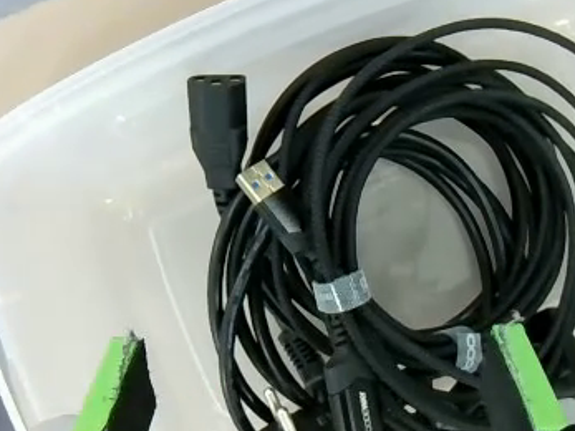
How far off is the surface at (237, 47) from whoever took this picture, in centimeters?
21.7 cm
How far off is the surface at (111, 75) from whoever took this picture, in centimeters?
20.9 cm
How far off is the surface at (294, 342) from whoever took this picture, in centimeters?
24.2 cm
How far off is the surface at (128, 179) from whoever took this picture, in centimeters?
31.1 cm
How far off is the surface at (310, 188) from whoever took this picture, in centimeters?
21.3 cm
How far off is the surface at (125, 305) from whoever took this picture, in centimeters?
31.7 cm
